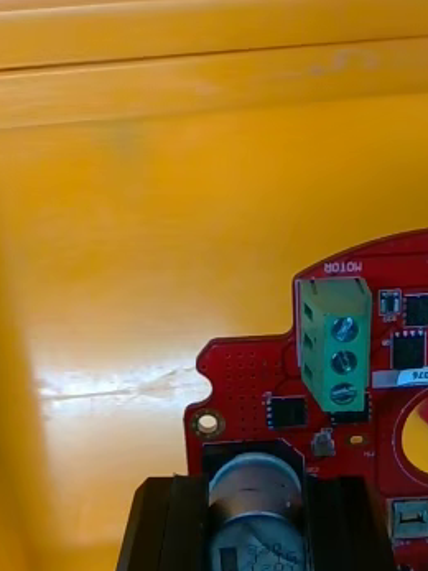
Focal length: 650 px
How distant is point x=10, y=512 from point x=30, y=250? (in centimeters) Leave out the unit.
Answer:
13.8
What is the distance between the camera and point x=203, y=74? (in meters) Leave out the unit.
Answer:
0.162
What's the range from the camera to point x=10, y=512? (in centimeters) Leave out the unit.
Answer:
32.6
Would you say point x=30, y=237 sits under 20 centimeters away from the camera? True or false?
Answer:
False
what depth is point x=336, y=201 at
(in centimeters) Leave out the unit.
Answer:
25.0
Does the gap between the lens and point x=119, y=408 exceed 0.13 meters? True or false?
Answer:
True
